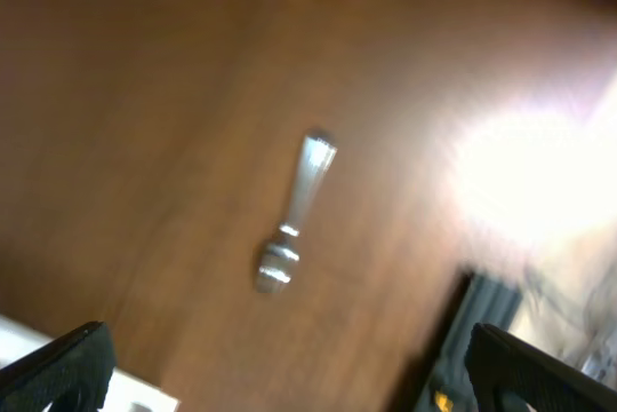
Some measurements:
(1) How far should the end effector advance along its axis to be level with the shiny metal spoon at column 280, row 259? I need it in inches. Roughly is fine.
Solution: 11 in
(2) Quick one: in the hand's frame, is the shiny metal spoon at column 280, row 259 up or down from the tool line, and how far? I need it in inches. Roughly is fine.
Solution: 6 in down
